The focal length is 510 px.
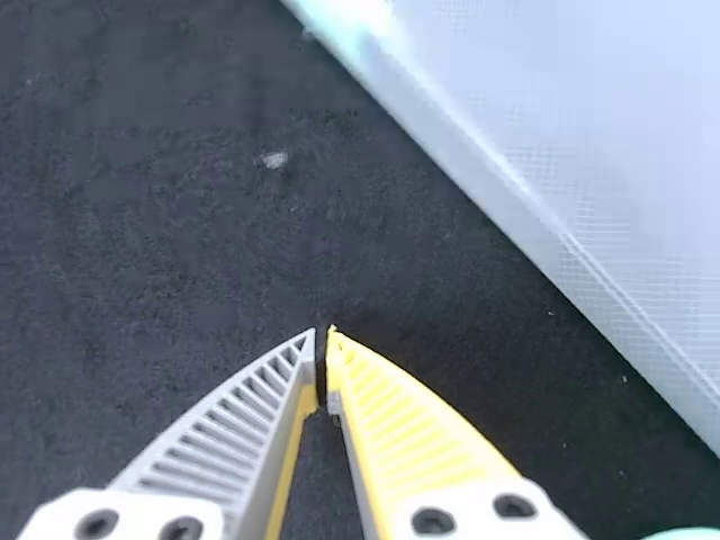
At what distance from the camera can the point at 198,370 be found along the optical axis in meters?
0.142

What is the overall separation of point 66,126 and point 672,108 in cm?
17.2

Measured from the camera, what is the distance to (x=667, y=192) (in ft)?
0.462

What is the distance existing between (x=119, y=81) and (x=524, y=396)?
5.69 inches

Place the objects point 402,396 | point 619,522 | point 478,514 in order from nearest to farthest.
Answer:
1. point 478,514
2. point 402,396
3. point 619,522

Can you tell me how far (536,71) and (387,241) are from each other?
0.209ft

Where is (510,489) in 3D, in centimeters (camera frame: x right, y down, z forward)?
(2.4, 3.3, 7.5)

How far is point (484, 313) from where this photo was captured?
0.140 m

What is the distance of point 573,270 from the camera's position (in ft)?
0.459

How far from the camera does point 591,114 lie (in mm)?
144

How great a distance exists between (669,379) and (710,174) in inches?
2.24

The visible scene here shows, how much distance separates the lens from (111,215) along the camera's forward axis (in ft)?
0.480

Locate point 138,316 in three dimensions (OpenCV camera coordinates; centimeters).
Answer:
(-5.9, 1.5, 14.4)

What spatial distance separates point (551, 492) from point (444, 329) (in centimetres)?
5.0

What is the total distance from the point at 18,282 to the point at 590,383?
6.34 inches

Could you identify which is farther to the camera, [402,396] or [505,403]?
[505,403]

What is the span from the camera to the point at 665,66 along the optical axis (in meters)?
0.144

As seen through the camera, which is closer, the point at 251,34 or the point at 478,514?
the point at 478,514

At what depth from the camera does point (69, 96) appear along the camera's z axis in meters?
0.150

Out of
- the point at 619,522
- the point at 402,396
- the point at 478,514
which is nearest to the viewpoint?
the point at 478,514

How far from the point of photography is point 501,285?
0.140 m

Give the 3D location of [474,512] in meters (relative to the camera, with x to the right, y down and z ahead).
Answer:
(0.017, 0.034, 0.071)
